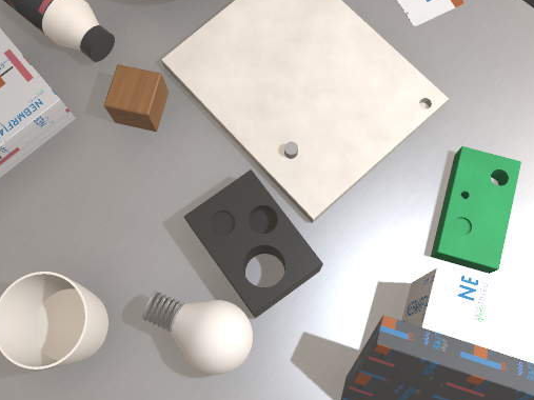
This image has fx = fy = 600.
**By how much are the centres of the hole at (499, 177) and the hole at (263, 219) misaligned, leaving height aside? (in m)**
About 0.199 metres

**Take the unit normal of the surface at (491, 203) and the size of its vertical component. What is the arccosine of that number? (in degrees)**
About 0 deg

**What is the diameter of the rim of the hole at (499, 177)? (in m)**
About 0.014 metres

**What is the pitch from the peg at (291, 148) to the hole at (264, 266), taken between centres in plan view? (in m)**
About 0.105 metres

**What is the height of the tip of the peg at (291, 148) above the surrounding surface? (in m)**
About 0.011 metres

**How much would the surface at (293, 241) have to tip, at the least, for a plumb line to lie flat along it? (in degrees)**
About 90 deg

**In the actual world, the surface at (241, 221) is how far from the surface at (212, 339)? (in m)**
About 0.096 metres

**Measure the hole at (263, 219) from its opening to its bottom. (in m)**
About 0.016 metres

